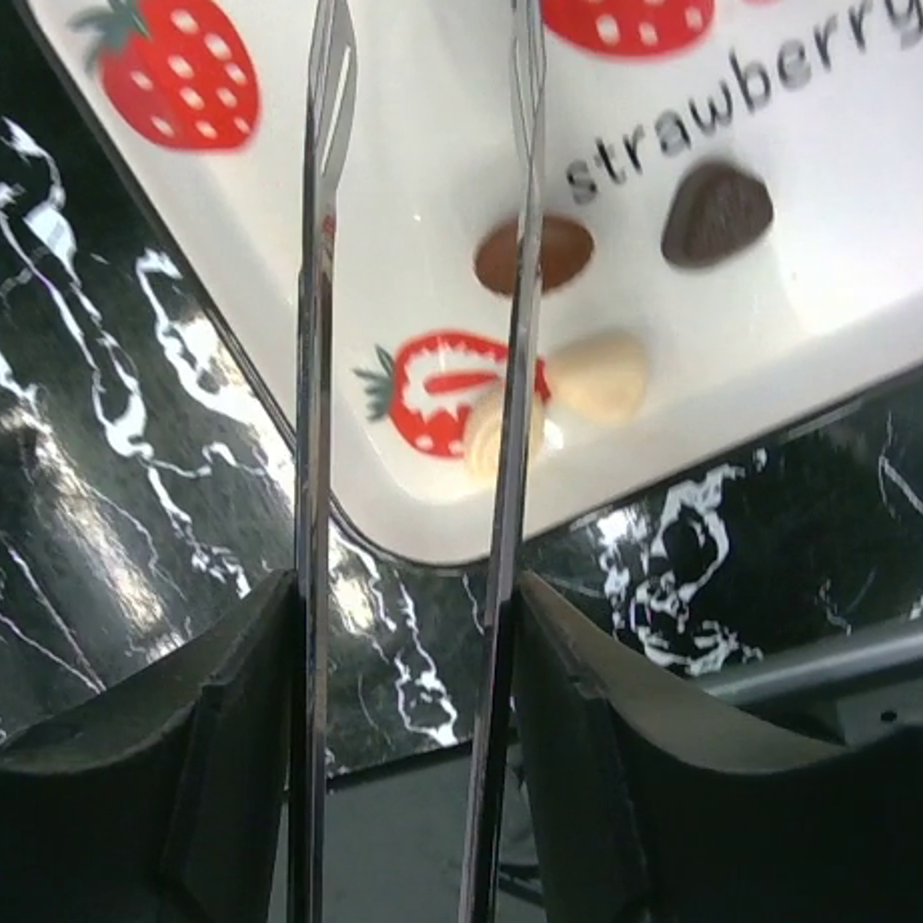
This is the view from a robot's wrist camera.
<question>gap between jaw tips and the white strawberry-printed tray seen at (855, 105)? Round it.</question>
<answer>Approximately 8 inches</answer>
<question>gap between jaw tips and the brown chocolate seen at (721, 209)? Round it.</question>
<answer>Approximately 7 inches</answer>
